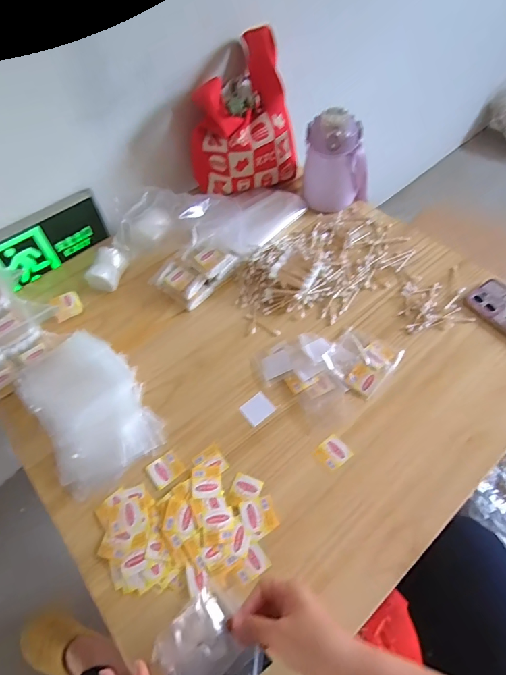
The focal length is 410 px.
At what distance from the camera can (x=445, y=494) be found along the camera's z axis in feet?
1.736

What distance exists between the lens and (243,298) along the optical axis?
71.8cm

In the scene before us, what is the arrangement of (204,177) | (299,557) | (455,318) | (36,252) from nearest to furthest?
(299,557) → (455,318) → (36,252) → (204,177)

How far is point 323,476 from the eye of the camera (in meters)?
0.541

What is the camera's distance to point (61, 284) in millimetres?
808

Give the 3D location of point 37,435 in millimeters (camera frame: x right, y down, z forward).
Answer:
(-316, 144, 599)

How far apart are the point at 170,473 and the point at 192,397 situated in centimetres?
11.7

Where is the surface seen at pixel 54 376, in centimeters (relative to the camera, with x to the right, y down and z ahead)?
(-29.2, 5.7, 60.0)

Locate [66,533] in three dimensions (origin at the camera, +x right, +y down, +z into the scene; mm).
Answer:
(-242, 254, 530)

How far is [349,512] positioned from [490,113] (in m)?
1.933

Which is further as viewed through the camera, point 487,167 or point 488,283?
point 487,167

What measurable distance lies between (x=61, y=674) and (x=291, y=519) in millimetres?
642

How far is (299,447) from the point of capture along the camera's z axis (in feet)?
1.844

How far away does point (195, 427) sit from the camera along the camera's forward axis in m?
0.596

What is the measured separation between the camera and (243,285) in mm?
734

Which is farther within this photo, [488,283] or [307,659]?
[488,283]

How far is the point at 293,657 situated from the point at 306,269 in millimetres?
527

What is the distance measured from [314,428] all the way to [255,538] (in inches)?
6.32

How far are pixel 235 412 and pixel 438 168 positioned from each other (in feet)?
5.148

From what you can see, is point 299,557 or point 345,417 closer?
point 299,557

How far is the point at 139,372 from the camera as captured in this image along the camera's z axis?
2.134 feet

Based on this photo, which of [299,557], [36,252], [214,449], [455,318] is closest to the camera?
[299,557]

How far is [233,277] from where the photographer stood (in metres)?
0.752
